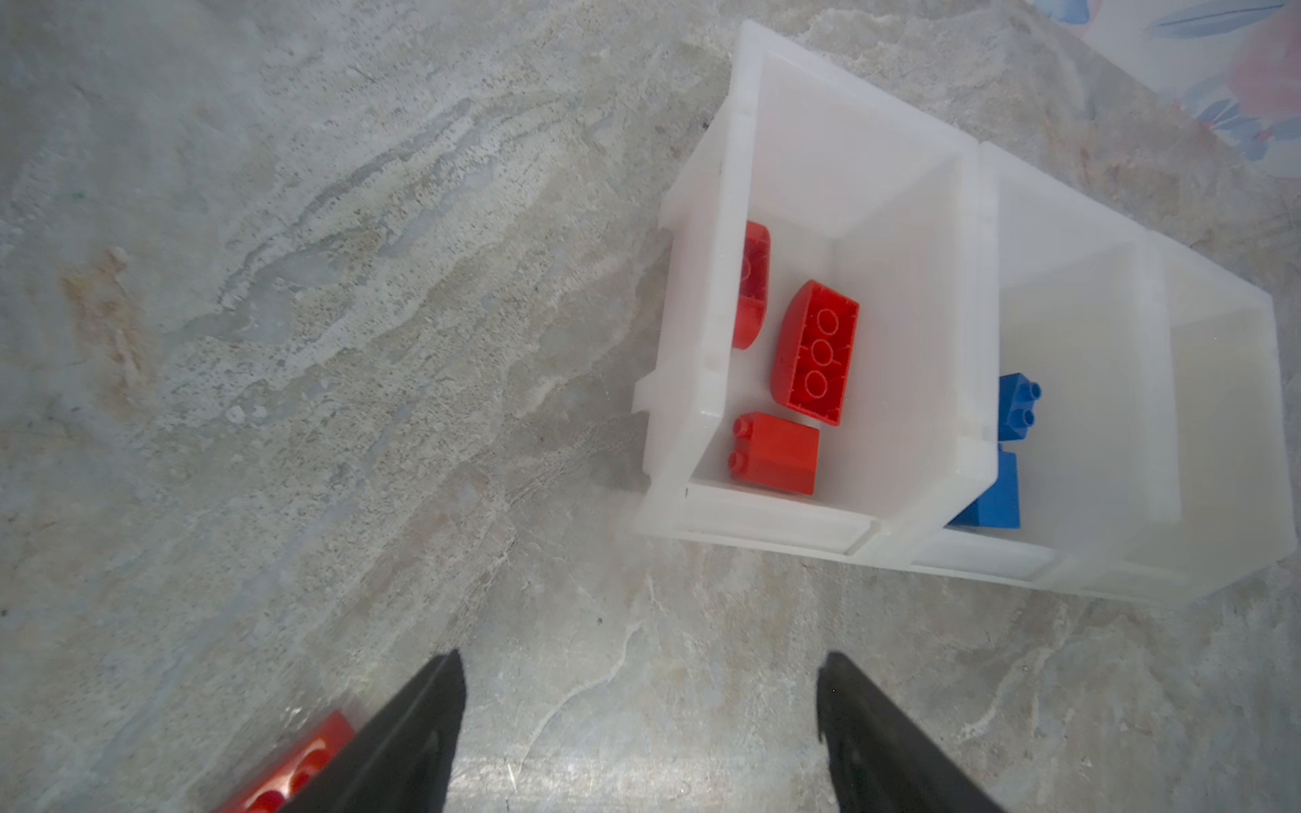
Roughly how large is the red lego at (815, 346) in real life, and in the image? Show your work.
Actual span ≈ 6.2 cm
Edge pixels: (802, 413), (828, 288)
Apparent span = √((828 − 802)² + (413 − 288)²) = 128 px
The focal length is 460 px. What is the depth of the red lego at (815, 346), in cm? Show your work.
Depth = focal length × actual span / apparent span = 460 × 6.2 / 128 = 22.3 cm
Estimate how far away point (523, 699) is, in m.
0.191
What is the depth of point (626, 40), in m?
0.245
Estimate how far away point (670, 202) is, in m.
0.223
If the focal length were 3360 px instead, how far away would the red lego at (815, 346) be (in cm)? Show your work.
Depth = focal length × actual span / apparent span = 3360 × 6.2 / 128 = 162.8 cm
